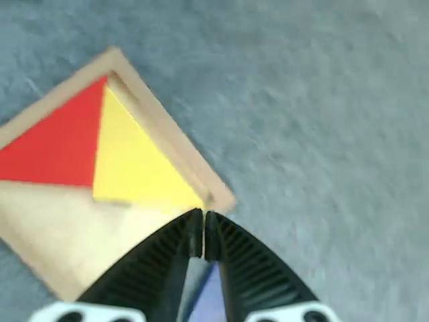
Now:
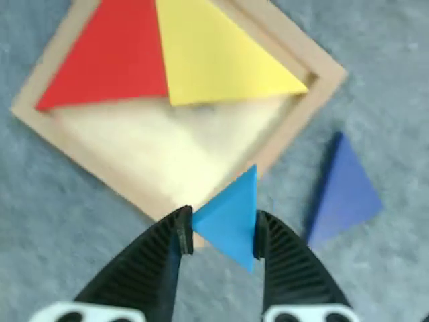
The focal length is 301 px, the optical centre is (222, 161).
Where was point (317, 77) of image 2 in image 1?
[213, 198]
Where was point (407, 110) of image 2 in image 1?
[277, 235]
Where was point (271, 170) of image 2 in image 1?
hidden
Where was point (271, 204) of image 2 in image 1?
hidden
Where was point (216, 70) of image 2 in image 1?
[135, 177]
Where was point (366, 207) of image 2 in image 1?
hidden
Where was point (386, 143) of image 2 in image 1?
hidden
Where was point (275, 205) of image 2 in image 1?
hidden
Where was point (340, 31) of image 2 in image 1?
[237, 168]
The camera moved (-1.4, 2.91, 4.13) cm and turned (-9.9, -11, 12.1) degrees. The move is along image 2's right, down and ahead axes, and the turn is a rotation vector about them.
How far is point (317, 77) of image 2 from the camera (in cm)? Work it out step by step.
Match in image 1: (213, 198)
Lens distortion: small
Without the rotation = (213, 198) rotated by (9.9, 11, -12.1) degrees = (273, 141)
Shift in y = 141 - 77 = 64 px
Pixels from centre = 141 - 161 = -20 px
Depth = (focal length * move down - pixels from centre * move ahead) / shift = (301 * 2.91 - (-20) * 4.13) / 64 = (875.91 - (-82.6)) / 64 = 958.51 / 64 = 15.0 cm
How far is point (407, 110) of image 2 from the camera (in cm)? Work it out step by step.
Match in image 1: (277, 235)
Lens distortion: small
Without the rotation = (277, 235) rotated by (9.9, 11, -12.1) degrees = (347, 165)
Shift in x = 347 - 407 = -60 px
Pixels from centre = 347 - 222 = 125 px
Depth = (focal length * move right - pixels from centre * move ahead) / shift = (301 * (-1.4) - 125 * 4.13) / (-60) = (-421.4 - 516.25) / (-60) = -937.65 / (-60) = 15.6 cm
